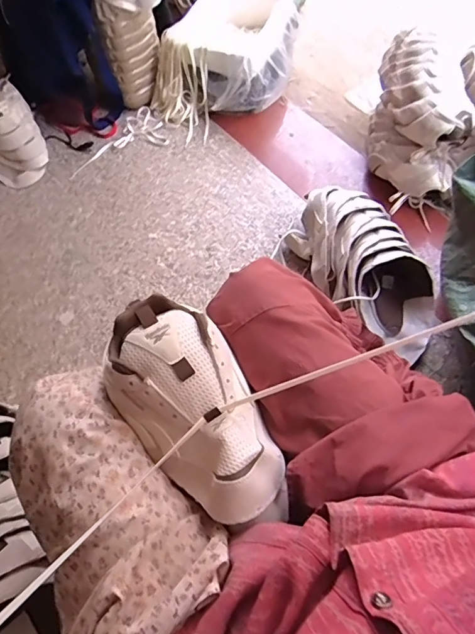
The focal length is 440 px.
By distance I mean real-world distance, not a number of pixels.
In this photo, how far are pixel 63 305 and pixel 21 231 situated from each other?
280 millimetres

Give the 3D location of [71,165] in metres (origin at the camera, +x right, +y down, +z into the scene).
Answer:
(-0.467, -0.425, 1.238)

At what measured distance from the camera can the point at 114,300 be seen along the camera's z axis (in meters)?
1.003

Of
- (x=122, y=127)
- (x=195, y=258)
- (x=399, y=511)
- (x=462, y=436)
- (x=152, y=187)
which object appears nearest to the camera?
(x=399, y=511)

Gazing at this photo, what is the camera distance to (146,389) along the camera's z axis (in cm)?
40.5

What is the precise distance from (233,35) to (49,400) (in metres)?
1.419

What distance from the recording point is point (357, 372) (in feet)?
1.424

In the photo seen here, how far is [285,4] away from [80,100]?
25.83 inches

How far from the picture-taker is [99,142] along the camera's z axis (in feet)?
4.111

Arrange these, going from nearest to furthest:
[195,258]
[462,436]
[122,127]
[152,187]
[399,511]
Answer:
[399,511], [462,436], [195,258], [152,187], [122,127]

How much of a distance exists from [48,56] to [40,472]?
49.54 inches

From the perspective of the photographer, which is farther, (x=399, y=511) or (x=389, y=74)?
(x=389, y=74)

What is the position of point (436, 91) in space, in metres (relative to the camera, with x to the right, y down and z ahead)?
(0.418, -0.474, 0.927)

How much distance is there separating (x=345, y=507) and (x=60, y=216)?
1056 millimetres

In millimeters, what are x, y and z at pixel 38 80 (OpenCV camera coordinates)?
(-574, -681, 1268)

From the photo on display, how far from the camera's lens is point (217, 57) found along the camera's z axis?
1165 mm

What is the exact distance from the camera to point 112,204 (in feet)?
3.740

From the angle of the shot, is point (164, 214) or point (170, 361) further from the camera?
point (164, 214)

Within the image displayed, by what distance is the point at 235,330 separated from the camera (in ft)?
1.494

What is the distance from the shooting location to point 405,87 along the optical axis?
95.2 centimetres

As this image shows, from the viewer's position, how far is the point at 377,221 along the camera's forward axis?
2.952 feet

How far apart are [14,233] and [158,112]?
0.535m

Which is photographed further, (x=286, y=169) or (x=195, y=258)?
(x=286, y=169)
